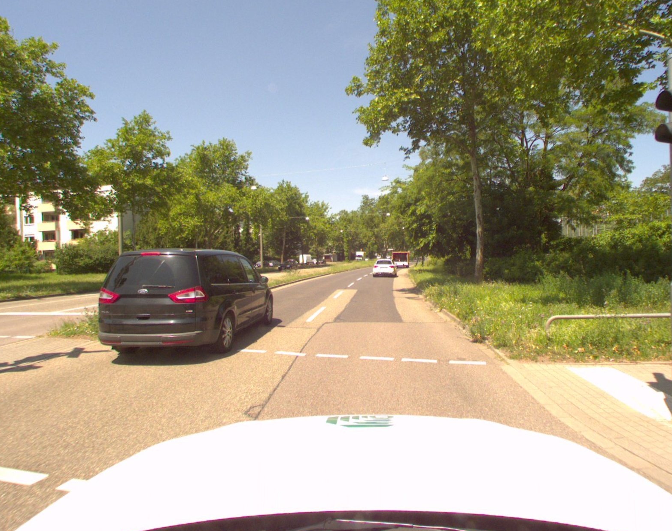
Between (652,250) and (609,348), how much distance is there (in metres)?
10.5

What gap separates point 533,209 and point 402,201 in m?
11.8

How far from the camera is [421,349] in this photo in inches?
255

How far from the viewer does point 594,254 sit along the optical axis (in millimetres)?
15928

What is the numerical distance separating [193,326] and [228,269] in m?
1.91

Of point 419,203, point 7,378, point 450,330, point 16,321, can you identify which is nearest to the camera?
point 7,378

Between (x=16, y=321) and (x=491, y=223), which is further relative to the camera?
(x=491, y=223)

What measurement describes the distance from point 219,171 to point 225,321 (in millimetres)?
46157

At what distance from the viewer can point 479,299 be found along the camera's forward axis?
33.2ft

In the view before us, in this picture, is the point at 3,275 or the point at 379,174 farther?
the point at 3,275

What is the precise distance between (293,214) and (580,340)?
62964 millimetres

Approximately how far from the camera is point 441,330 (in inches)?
321

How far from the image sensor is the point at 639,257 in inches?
554

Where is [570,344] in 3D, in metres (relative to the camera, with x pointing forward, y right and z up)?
(5.76, 3.33, -1.11)

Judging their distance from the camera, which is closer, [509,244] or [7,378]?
[7,378]

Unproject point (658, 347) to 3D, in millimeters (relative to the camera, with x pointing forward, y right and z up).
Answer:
(5420, 4348, -1089)

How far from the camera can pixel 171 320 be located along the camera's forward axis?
210 inches

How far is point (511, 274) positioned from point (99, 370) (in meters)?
17.5

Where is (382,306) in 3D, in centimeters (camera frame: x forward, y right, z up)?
(1243, 145, -122)

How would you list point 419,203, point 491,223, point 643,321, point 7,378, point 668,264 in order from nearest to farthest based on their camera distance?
point 7,378 → point 643,321 → point 668,264 → point 491,223 → point 419,203

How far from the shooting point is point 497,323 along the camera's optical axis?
24.0 ft

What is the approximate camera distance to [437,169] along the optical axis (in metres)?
23.1

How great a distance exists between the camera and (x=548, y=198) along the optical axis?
21808 millimetres
